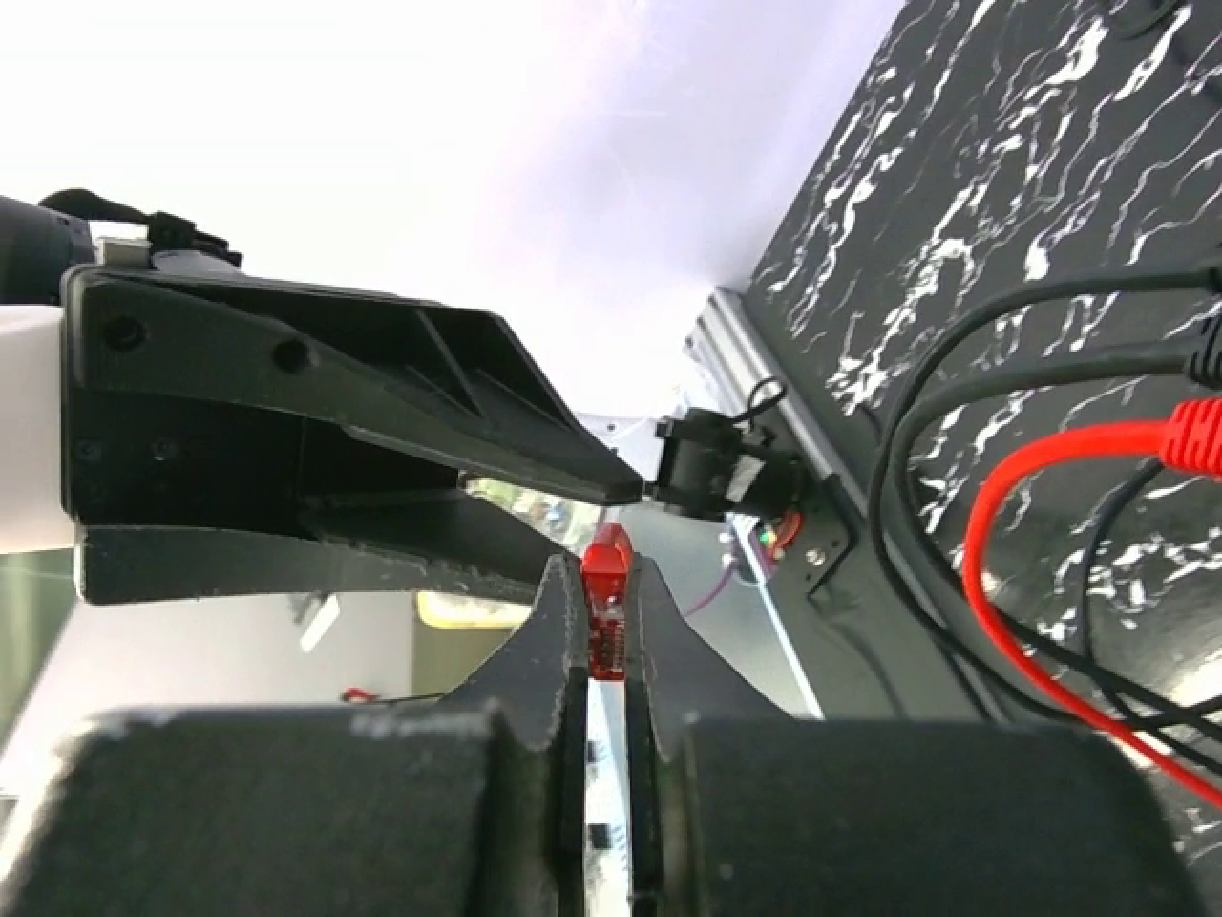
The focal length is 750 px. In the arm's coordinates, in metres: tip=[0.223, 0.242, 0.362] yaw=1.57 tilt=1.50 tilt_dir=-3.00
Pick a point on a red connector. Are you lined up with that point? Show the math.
Red connector: pixel (608, 554)
Spot straight below the gripper: (609, 564)
Offset right in the picture ≈ 0.007 m
Offset up in the picture ≈ -0.001 m
Picture right, in the arm's axes = (cos(yaw), sin(yaw)) = (cos(1.57), sin(1.57)) = (0.001, 1.000)
Picture up, in the arm's axes = (-sin(yaw), cos(yaw)) = (-1.000, 0.001)
Move = offset right · picture right + offset up · picture up = 0.007 · (0.001, 1.000) + (-0.001) · (-1.000, 0.001) = (0.001, 0.007) m
Goal = tip + move = (0.223, 0.242) + (0.001, 0.007) = (0.224, 0.249) m
Distance to move = √(0.001² + 0.007²) = 0.007 m
Lined up (within 0.02 m)? 0.007 < 0.02, so yes
